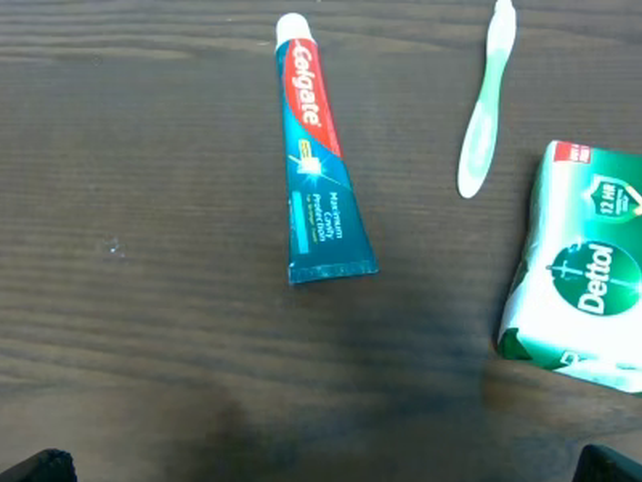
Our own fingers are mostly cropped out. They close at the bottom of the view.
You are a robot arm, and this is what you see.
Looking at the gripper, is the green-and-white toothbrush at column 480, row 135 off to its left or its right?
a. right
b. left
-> a
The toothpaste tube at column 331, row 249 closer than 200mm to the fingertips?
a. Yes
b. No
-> a
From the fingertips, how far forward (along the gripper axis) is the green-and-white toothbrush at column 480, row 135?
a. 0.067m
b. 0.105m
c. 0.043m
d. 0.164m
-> d
